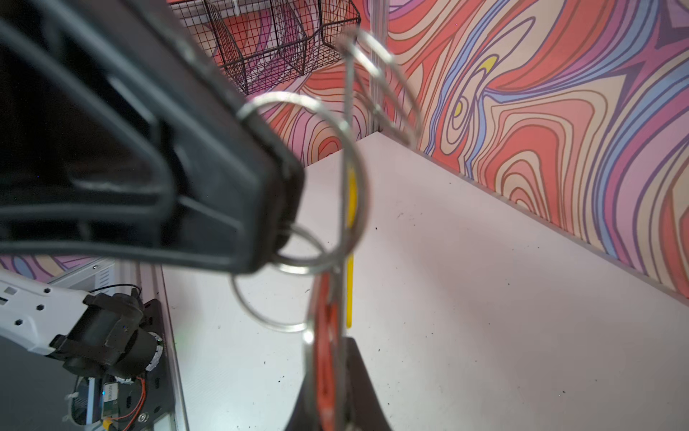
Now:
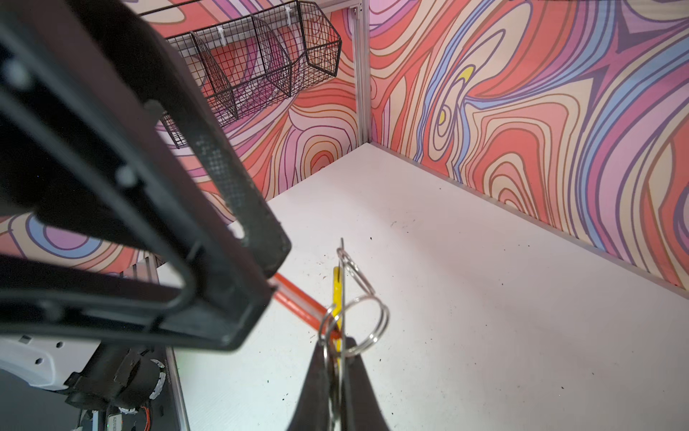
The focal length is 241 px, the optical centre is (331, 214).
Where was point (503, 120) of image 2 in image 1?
[523, 115]
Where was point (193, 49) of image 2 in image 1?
[205, 16]
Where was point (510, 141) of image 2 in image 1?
[528, 138]
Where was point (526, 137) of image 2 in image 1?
[545, 134]
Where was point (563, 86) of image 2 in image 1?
[592, 81]
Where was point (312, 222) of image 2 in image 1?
[316, 208]
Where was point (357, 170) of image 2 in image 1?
[365, 159]
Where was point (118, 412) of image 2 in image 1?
[115, 381]
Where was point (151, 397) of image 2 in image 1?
[147, 368]
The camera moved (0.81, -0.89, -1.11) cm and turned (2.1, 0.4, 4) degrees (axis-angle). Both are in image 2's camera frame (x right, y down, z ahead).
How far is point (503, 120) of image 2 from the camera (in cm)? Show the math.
Same point in image 1: (523, 115)
Lens distortion: small
Corrected for the turn = (523, 115) rotated by (-2.1, -0.4, -4) degrees = (511, 113)
Disparity in x = 511 - 503 = 8 px, too small to triangulate
Depth by eye ~ 51.3 cm
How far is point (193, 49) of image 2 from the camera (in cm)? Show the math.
Same point in image 1: (205, 16)
Lens distortion: small, but non-square pixels can throw off triangulation
Depth by eye ~ 46.1 cm
